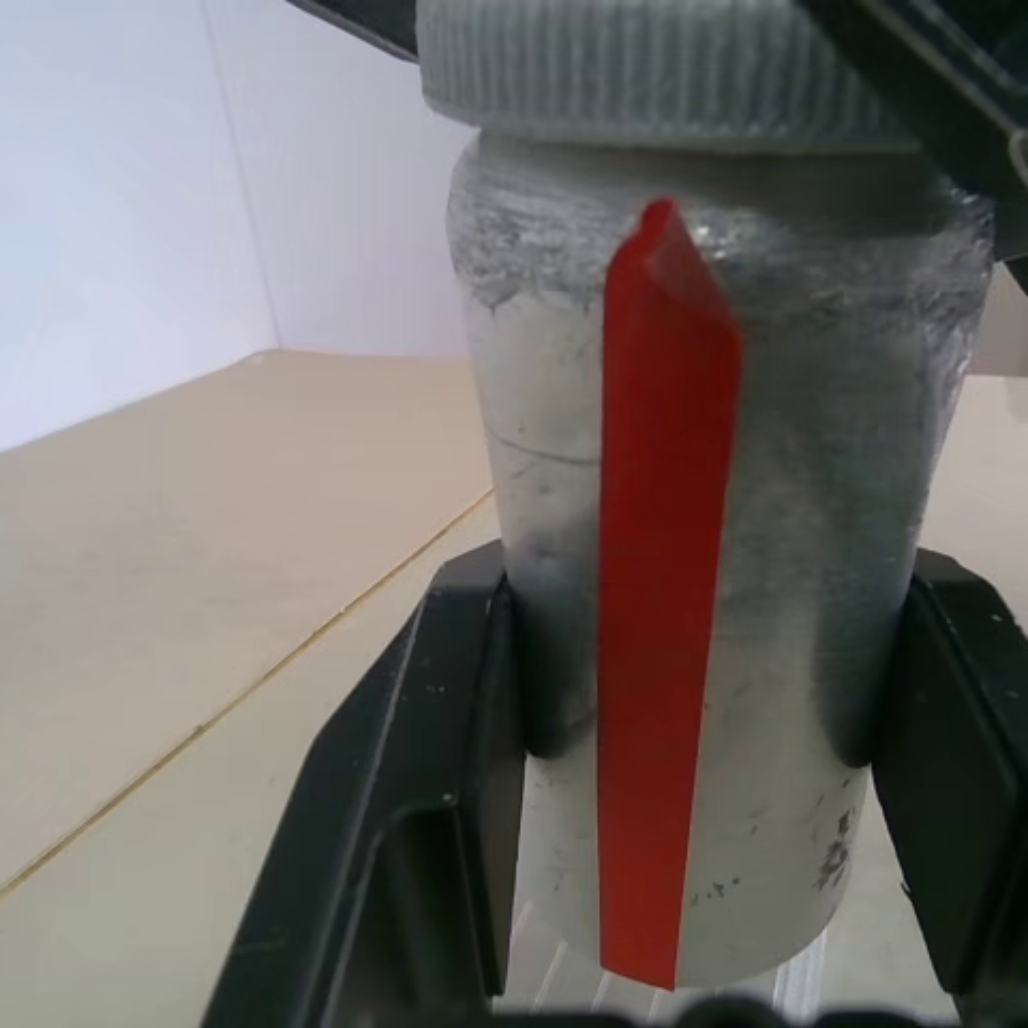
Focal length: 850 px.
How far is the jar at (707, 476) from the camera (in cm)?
7.1
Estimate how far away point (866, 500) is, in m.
0.07
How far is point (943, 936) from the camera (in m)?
0.07
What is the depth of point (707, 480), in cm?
6.2
